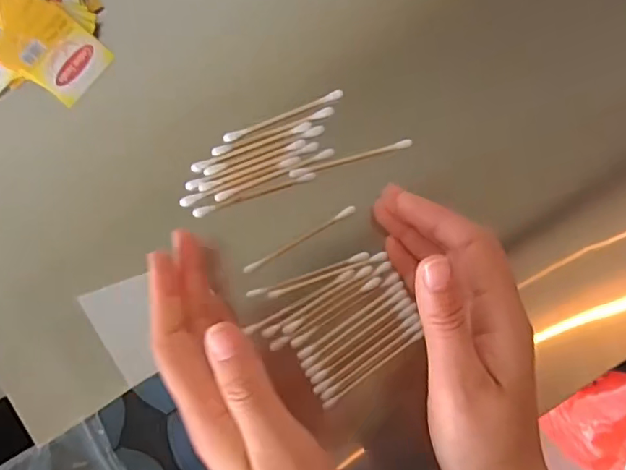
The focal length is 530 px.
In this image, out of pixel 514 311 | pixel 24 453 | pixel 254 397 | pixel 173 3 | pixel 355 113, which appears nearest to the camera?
pixel 254 397

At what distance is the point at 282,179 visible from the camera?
0.987ft

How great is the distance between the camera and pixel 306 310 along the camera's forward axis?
294 millimetres

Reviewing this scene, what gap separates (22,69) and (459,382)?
280 mm

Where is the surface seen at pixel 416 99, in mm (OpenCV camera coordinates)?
(121, -158, 618)

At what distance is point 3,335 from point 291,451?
0.18 m

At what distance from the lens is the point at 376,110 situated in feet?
2.09

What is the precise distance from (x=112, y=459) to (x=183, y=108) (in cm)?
42.6

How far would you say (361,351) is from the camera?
29.5 centimetres

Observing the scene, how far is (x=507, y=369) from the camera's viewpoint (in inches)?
8.64

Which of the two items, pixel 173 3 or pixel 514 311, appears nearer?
pixel 514 311

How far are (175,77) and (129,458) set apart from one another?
17.25 inches

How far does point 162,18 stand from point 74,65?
1.032 ft

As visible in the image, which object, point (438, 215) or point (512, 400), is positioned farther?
point (438, 215)

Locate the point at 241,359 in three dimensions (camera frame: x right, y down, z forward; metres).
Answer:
(-0.028, 0.050, 0.212)

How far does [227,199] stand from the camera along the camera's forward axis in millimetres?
297

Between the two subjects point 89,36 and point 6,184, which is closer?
point 89,36

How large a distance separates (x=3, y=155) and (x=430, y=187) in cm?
43.9

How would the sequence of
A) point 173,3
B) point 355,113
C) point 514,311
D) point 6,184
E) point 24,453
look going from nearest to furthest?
point 514,311, point 24,453, point 6,184, point 173,3, point 355,113

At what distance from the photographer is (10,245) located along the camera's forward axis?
0.44m

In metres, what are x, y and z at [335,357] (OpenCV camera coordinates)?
(0.013, 0.068, 0.294)

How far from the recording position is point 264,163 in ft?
0.98

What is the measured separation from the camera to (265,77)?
64.9 centimetres
